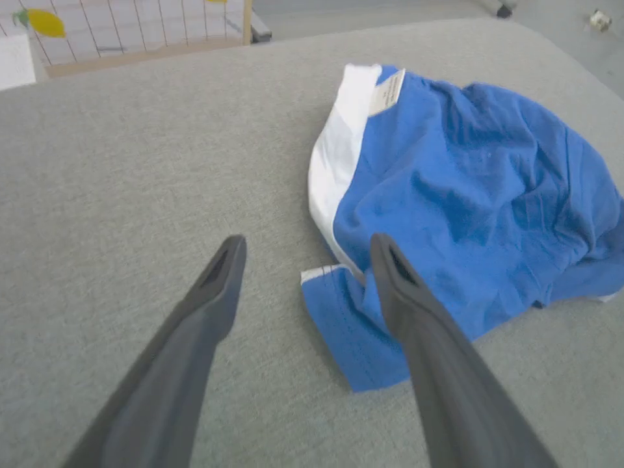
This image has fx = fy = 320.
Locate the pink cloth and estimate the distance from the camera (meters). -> This photo doesn't show any pink cloth.
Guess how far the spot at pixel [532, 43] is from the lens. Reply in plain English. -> The depth is 0.463 meters.
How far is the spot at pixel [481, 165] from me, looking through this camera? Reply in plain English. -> Estimated at 0.202 meters.
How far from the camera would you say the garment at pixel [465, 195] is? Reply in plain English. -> 0.180 meters.
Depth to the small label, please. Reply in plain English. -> Around 0.212 meters.
